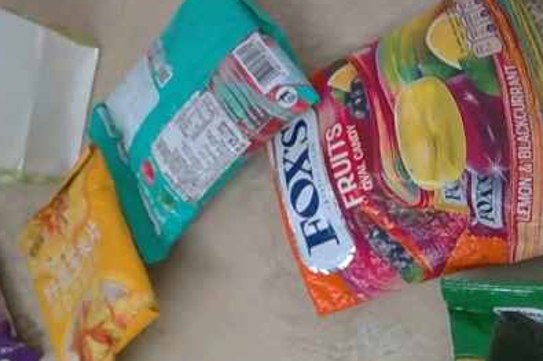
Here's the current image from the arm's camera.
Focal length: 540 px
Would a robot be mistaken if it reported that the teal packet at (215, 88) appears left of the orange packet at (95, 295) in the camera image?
Yes
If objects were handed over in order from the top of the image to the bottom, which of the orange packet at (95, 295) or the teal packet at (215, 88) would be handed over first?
The teal packet
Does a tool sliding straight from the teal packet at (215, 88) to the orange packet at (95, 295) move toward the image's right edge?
No
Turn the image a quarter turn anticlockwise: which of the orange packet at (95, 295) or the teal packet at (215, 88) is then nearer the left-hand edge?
The teal packet
